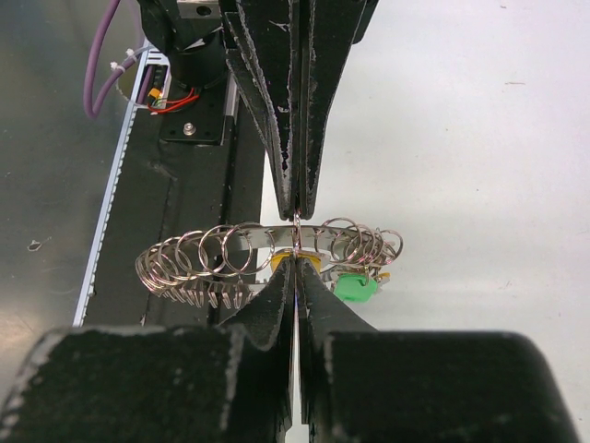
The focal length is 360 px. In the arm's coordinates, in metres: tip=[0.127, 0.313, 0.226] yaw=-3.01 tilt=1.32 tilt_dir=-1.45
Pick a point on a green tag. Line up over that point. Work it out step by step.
Green tag: pixel (353, 288)
Where the gripper would land: (291, 334)
Gap right in the picture ≈ 0.034 m
Gap up in the picture ≈ 0.006 m
Picture right, in the arm's axes = (cos(yaw), sin(yaw)) = (cos(-3.01), sin(-3.01)) = (-0.991, -0.131)
Picture up, in the arm's axes = (-sin(yaw), cos(yaw)) = (0.131, -0.991)
Move = gap right * picture right + gap up * picture up = 0.034 * (-0.991, -0.131) + 0.006 * (0.131, -0.991) = (-0.033, -0.010) m
Goal = tip + move = (0.127, 0.313) + (-0.033, -0.010) = (0.094, 0.303) m
Length of the move = sqrt((-0.033)^2 + (-0.010)^2) = 0.034 m
Lined up already (within 0.02 m)? 0.034 >= 0.02, so no
